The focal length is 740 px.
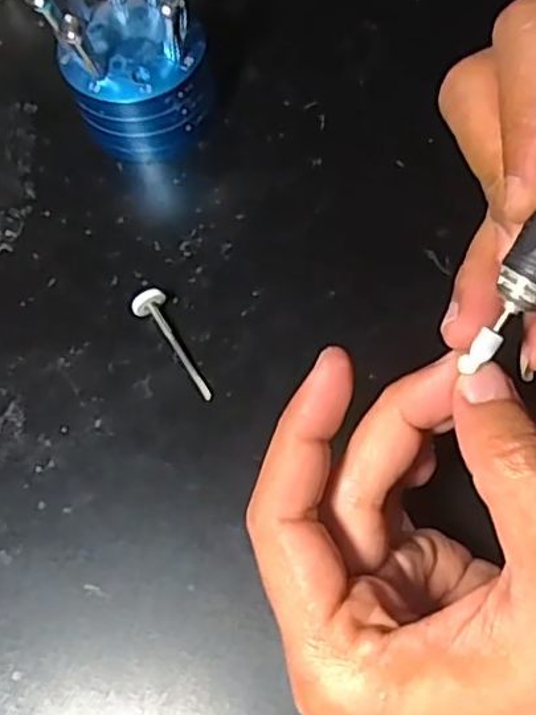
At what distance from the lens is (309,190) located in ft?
1.024

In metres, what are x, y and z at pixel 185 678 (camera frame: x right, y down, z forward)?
(-0.026, 0.102, 0.237)

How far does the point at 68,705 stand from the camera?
0.237 m

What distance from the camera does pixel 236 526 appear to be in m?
0.258

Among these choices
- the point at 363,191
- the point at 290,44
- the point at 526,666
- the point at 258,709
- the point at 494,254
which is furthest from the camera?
the point at 290,44

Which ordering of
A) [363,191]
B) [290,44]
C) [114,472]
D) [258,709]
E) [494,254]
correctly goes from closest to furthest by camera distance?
[494,254] < [258,709] < [114,472] < [363,191] < [290,44]

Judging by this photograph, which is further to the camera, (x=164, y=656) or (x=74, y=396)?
(x=74, y=396)

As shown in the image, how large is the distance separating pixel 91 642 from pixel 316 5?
29.7 cm

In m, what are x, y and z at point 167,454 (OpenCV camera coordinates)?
(-0.036, 0.035, 0.270)

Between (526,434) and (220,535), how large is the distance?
12.1 cm

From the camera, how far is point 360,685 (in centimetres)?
17.0

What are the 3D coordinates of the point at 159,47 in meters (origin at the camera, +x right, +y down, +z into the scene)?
(-0.042, -0.123, 0.295)

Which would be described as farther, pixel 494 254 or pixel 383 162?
pixel 383 162

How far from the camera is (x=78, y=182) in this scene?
324 mm

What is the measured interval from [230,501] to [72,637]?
66mm

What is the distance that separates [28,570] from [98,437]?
0.164ft

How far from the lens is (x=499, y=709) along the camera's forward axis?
163 millimetres

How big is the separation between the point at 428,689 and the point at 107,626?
4.67 inches

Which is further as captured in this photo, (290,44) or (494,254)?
(290,44)

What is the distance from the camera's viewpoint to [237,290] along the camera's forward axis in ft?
0.967

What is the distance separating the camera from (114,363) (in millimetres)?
286

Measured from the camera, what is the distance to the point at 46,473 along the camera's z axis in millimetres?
270
